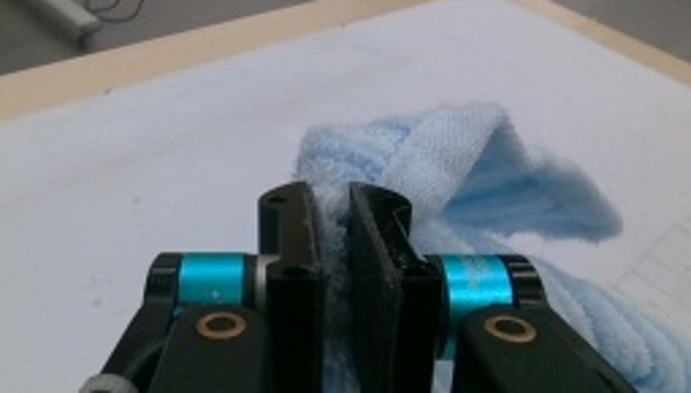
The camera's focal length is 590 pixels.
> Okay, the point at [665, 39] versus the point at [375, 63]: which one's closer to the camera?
That would be the point at [375, 63].
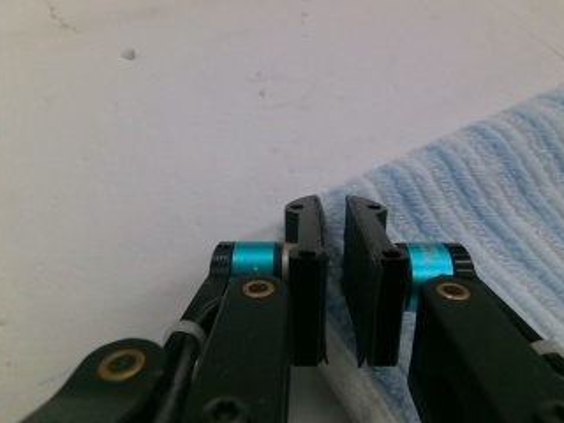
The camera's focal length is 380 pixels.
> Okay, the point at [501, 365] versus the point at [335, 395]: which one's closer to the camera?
That would be the point at [501, 365].
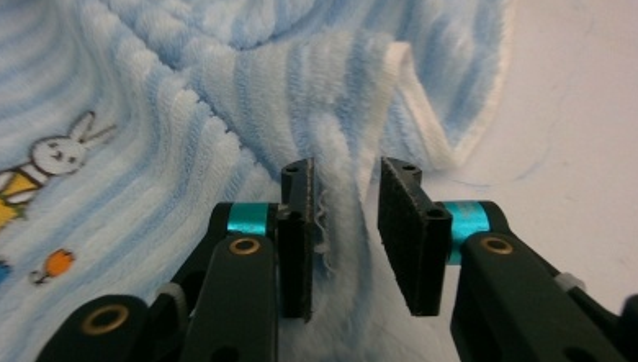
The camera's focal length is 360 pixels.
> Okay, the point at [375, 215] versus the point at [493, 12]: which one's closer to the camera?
That would be the point at [375, 215].
